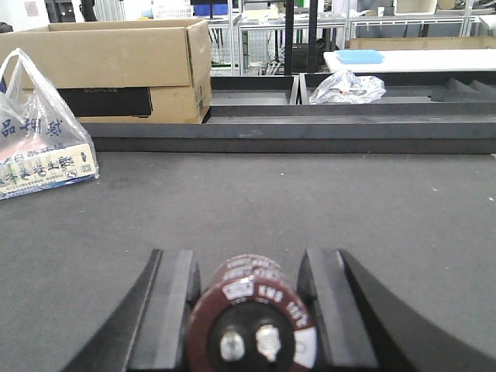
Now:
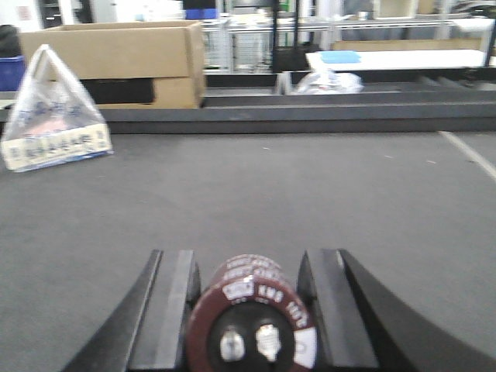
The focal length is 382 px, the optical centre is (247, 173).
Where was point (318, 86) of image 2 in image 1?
[338, 90]
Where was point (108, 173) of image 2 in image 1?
[91, 205]
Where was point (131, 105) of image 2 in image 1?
[123, 118]
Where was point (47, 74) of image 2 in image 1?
[21, 83]
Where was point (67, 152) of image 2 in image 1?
[43, 178]
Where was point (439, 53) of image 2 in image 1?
[468, 52]
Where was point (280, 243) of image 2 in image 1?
hidden
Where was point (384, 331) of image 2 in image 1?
on the gripper
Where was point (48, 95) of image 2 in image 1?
[19, 111]
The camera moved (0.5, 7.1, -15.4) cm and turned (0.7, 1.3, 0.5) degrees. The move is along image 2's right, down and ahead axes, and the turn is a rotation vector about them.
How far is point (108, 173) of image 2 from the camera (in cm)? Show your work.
In image 1: (91, 205)
Lens distortion: small
With the camera's turn undone = (91, 205) rotated by (-0.7, -1.3, -0.5) degrees = (81, 211)
Shift in y = 211 − 173 = 38 px
Pixels from centre = 211 − 173 = 38 px
Depth = (focal length × move down − pixels from centre × move ahead) ÷ shift = (382 × 7.1 − 38 × (-15.4)) ÷ 38 = (2712.2 − (-585.2)) ÷ 38 = 3297.4 ÷ 38 = 86.8 cm
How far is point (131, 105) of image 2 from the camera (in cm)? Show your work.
In image 1: (123, 118)
Lens distortion: small
With the camera's turn undone = (123, 118) rotated by (-0.7, -1.3, -0.5) degrees = (113, 123)
Shift in x = 113 − 131 = -18 px
Pixels from centre = 113 − 247 = -134 px
Depth = (focal length × move right − pixels from centre × move ahead) ÷ shift = (382 × 0.5 − (-134) × (-15.4)) ÷ (-18) = (191 − 2063.6) ÷ (-18) = -1872.6 ÷ (-18) = 104.0 cm
